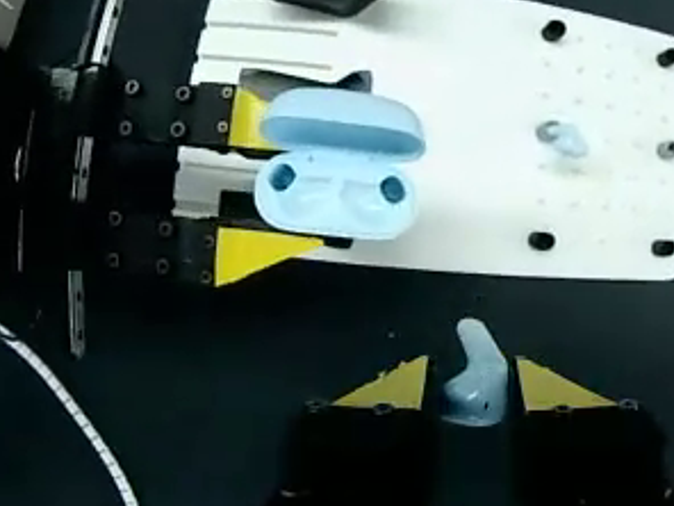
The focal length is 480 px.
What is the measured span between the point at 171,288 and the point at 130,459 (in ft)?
0.411

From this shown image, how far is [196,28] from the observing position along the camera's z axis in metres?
0.255

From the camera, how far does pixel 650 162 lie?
9.19 inches

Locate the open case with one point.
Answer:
[340, 165]

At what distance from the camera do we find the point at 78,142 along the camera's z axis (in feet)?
0.503

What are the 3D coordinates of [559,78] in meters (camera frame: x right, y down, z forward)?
(0.122, -0.097, 0.234)

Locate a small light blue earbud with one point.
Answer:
(474, 370)

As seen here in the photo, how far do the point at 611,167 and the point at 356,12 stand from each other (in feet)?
0.550

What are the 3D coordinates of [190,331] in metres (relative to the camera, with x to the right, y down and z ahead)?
(-0.086, 0.046, 0.268)

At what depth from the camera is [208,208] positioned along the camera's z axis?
0.830 ft

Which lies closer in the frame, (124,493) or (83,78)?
(83,78)

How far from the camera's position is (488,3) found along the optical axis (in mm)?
234

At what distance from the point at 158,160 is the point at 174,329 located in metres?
0.094

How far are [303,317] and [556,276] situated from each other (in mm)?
141

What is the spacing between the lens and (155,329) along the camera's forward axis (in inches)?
10.63

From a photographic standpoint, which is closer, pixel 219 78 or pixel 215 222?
pixel 215 222

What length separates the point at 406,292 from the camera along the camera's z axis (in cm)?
25.7

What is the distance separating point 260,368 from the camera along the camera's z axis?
0.875 ft
